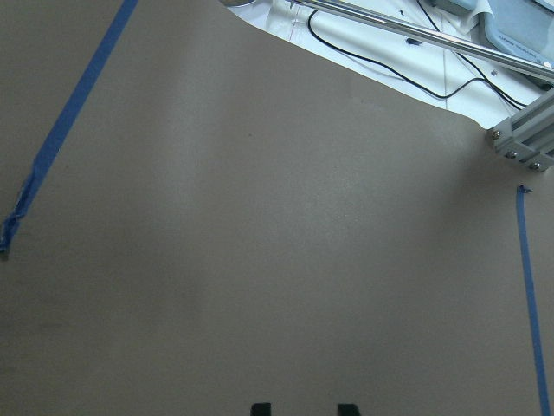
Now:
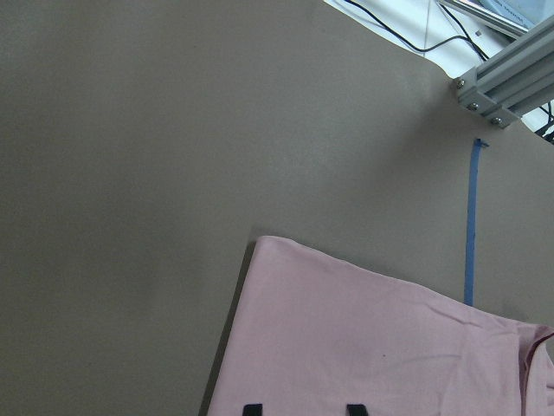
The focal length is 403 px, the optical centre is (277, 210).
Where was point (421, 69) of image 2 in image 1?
[455, 125]
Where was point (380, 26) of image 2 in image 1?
[400, 79]
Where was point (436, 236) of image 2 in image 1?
[497, 289]
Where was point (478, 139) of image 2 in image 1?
[520, 186]
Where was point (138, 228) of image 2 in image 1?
[221, 318]
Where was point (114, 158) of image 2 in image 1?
[192, 251]
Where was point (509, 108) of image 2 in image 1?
[547, 153]
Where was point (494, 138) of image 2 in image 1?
[535, 182]
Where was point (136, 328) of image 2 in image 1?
out of view
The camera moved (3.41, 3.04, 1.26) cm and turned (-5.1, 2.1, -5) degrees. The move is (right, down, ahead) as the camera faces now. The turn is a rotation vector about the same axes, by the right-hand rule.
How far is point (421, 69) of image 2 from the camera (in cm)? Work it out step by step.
In image 1: (455, 125)
Lens distortion: small
With the camera's turn undone = (455, 125) rotated by (5.1, -2.1, 5) degrees = (449, 104)
Disparity in y = 104 - 69 = 35 px
Pixels from centre = 104 - 210 = -106 px
Depth = (focal length × move down - pixels from centre × move ahead) / disparity = (403 × 3.04 - (-106) × 1.26) / 35 = (1225.12 - (-133.56)) / 35 = 1358.68 / 35 = 38.8 cm
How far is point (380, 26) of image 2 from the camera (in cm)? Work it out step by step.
In image 1: (400, 79)
Lens distortion: small
With the camera's turn undone = (400, 79) rotated by (5.1, -2.1, 5) degrees = (400, 51)
Disparity in y = 51 - 26 = 25 px
Pixels from centre = 51 - 210 = -159 px
Depth = (focal length × move down - pixels from centre × move ahead) / disparity = (403 × 3.04 - (-159) × 1.26) / 25 = (1225.12 - (-200.34)) / 25 = 1425.46 / 25 = 57.0 cm
